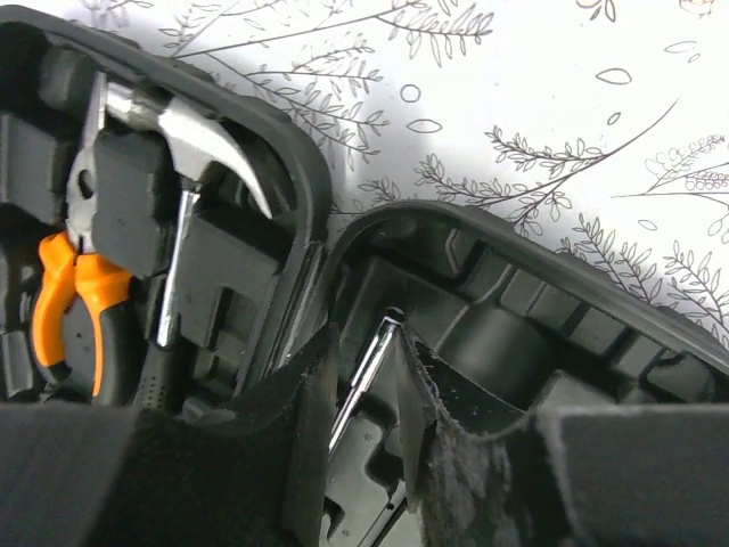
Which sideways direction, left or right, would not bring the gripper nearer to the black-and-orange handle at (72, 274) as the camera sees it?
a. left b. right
b. right

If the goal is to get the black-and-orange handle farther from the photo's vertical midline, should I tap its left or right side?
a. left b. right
b. right

